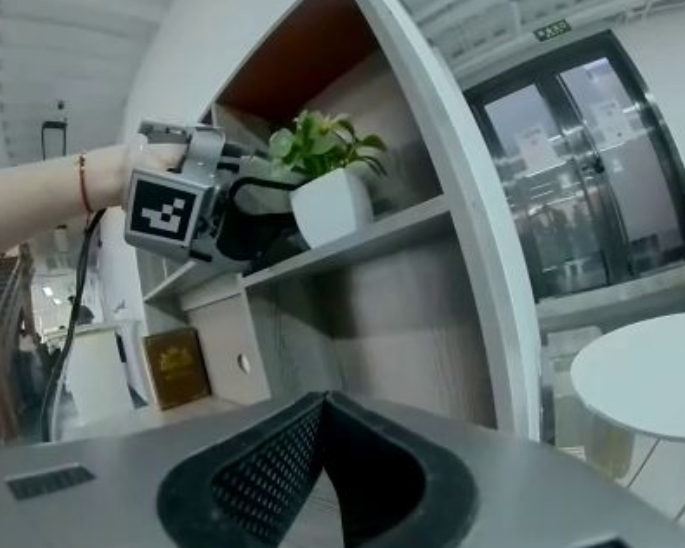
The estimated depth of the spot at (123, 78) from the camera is 1325 mm.
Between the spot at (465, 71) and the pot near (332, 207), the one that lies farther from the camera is the spot at (465, 71).
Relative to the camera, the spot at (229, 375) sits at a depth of 631 mm.
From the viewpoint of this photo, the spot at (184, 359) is 683 mm away.
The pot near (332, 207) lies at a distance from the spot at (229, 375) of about 588 mm.
